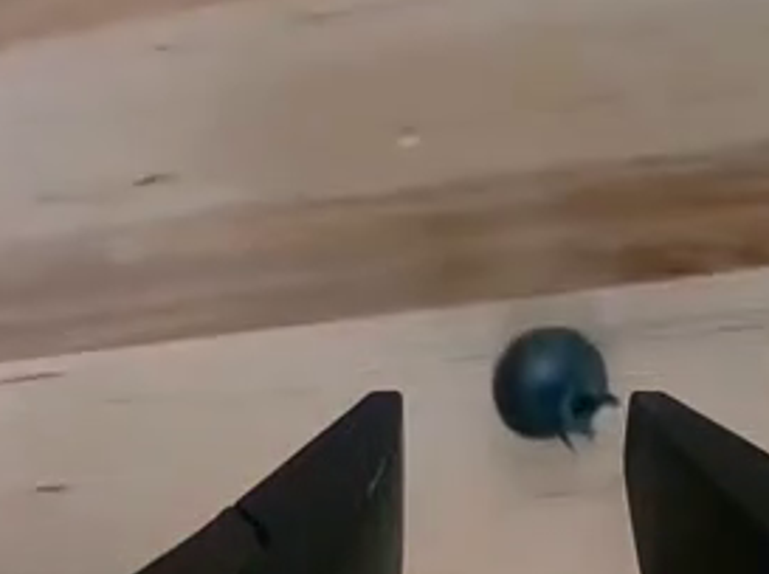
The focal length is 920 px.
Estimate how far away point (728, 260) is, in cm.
11.5
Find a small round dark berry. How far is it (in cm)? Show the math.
Position in the image: (550, 381)
Edges: (495, 407), (608, 370)
Span in pixels = √((608 − 495)² + (407 − 370)²) = 119 px
True span ≈ 1.6 cm
Depth = focal length × true span ÷ span in pixels = 920 × 1.6 ÷ 119 = 12.4 cm
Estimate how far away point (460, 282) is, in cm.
12.1
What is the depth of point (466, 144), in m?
0.113
